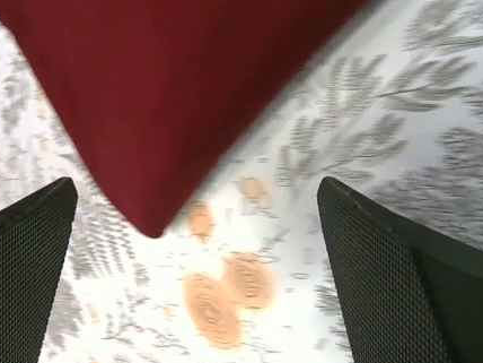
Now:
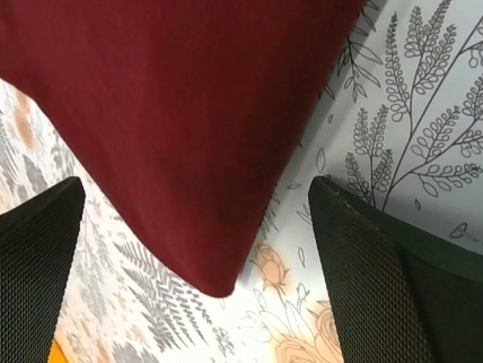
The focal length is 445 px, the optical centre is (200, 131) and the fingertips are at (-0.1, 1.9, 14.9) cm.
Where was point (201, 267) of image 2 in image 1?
[144, 211]
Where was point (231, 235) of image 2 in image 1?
[179, 190]
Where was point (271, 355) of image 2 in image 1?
[181, 290]
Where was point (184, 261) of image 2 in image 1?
[130, 204]
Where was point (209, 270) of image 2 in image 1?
[150, 214]
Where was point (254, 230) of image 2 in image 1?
[193, 189]
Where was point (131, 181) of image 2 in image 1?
[98, 129]
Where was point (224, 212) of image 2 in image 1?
[176, 170]
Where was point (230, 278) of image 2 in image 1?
[163, 224]
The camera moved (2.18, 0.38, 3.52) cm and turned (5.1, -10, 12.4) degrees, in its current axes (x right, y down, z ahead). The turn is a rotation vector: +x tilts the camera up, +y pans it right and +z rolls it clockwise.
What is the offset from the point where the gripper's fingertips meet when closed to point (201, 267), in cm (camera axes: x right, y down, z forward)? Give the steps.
In image 1: (144, 211)
Lens distortion: small
Corrected for the turn = (144, 211) rotated by (-5.1, 10, -12.4) degrees = (244, 254)
Parallax in x = 244 − 201 = 43 px
Pixels from centre = 244 − 200 = 44 px
Depth = (focal length × move right − pixels from centre × move ahead) / parallax = (445 × 2.18 − 44 × 3.52) / 43 = (970.1 − 154.88) / 43 = 815.22 / 43 = 19.0 cm
Right of the camera = (x − centre x) × depth / focal length = (201 − 200) × 19.0 / 445 = 0.0 cm
Down from the camera = (y − centre y) × depth / focal length = (267 − 131) × 19.0 / 445 = 5.8 cm
From the fingertips = (right, down, depth) − fingertips = (0.0, 5.8, 19.0) − (-0.1, 1.9, 14.9) = (0.1, 3.9, 4.1) cm
If I closed now, would that point be between the fingertips? no
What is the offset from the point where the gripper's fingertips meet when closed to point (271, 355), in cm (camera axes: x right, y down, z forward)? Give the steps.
In image 1: (181, 290)
Lens distortion: small
Corrected for the turn = (181, 290) rotated by (-5.1, 10, -12.4) degrees = (300, 331)
Parallax in x = 300 − 271 = 29 px
Pixels from centre = 300 − 200 = 100 px
Depth = (focal length × move right − pixels from centre × move ahead) / parallax = (445 × 2.18 − 100 × 3.52) / 29 = (970.1 − 352) / 29 = 618.1 / 29 = 21.3 cm
Right of the camera = (x − centre x) × depth / focal length = (271 − 200) × 21.3 / 445 = 3.4 cm
Down from the camera = (y − centre y) × depth / focal length = (355 − 131) × 21.3 / 445 = 10.7 cm
From the fingertips = (right, down, depth) − fingertips = (3.4, 10.7, 21.3) − (-0.1, 1.9, 14.9) = (3.5, 8.8, 6.4) cm
If I closed now, would that point be between the fingertips? no
